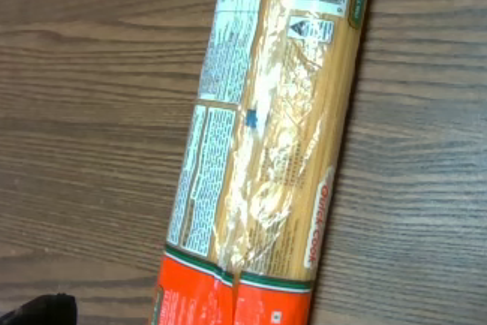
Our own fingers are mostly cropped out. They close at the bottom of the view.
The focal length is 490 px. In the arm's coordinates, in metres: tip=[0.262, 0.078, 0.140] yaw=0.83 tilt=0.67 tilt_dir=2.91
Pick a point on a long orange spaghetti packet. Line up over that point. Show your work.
Long orange spaghetti packet: pixel (273, 134)
Spot straight below the gripper: (420, 260)
Error right in the picture: about -0.065 m
Error up in the picture: about 0.060 m
Picture right, in the arm's axes = (cos(yaw), sin(yaw)) = (cos(0.83), sin(0.83)) = (0.675, 0.738)
Picture up, in the arm's axes = (-sin(yaw), cos(yaw)) = (-0.738, 0.675)
Move = error right * picture right + error up * picture up = -0.065 * (0.675, 0.738) + 0.060 * (-0.738, 0.675) = (-0.088, -0.007) m
New position = tip + move = (0.262, 0.078) + (-0.088, -0.007) = (0.174, 0.071) m
Distance to move = sqrt((-0.088)^2 + (-0.007)^2) = 0.088 m
Lined up before moving (within 0.02 m)? 0.088 >= 0.02, so no
